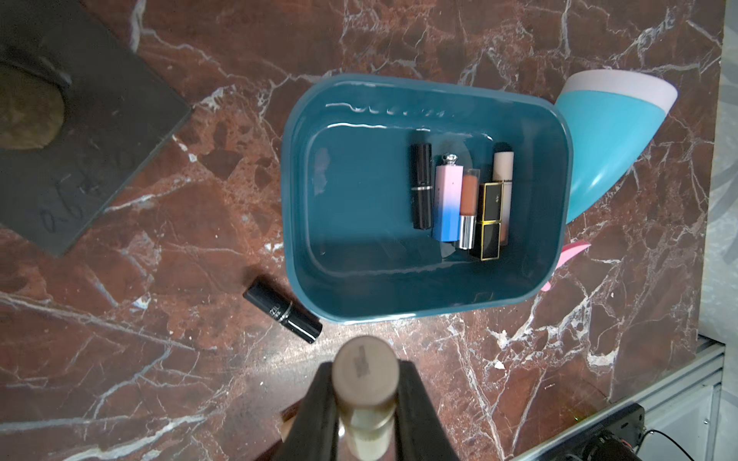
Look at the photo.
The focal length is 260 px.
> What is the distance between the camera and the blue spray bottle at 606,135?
approx. 22.5 cm
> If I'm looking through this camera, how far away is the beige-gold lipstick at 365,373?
approx. 7.3 cm
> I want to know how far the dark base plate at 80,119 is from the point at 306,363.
approx. 25.8 cm
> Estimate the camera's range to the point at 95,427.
approx. 21.9 cm
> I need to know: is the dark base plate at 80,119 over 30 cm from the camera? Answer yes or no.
no
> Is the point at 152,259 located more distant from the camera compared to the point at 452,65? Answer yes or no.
no
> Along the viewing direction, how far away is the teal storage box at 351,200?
approx. 24.4 cm
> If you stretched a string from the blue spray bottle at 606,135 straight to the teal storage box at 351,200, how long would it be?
approx. 23.1 cm
